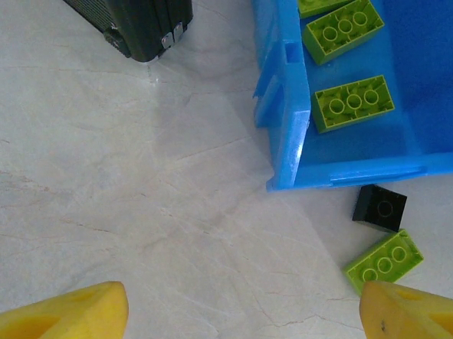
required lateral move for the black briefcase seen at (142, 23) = left
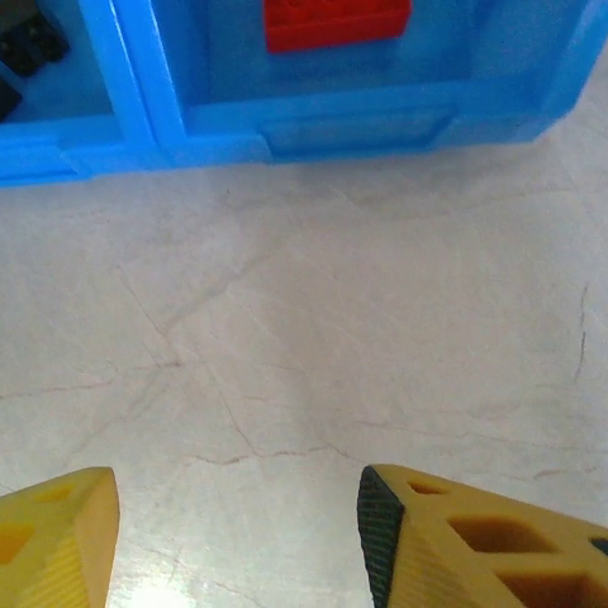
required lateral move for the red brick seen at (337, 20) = right
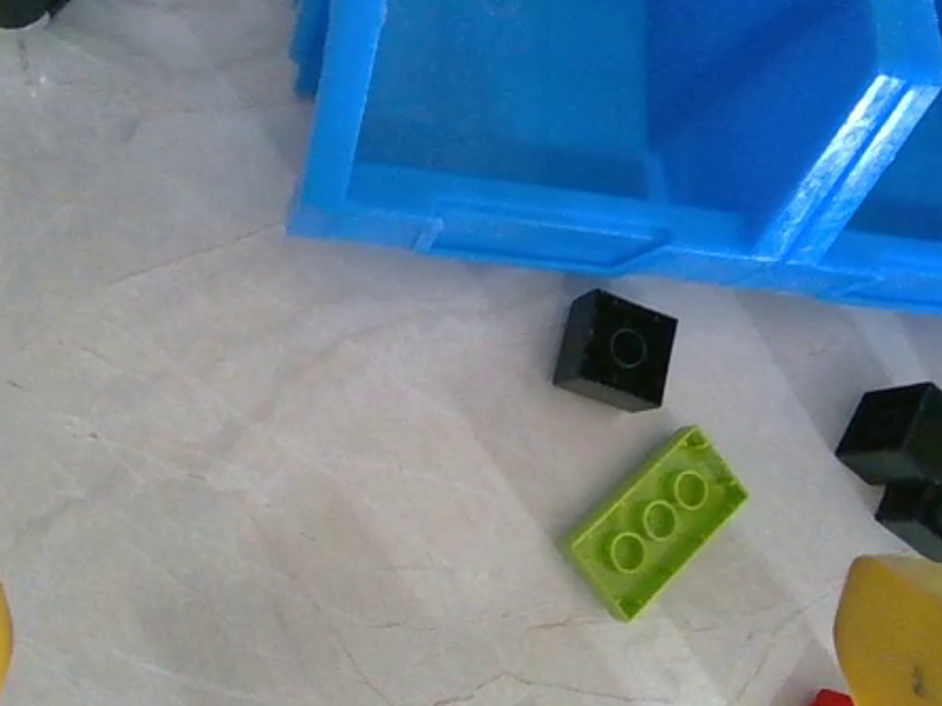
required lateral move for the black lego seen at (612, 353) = right
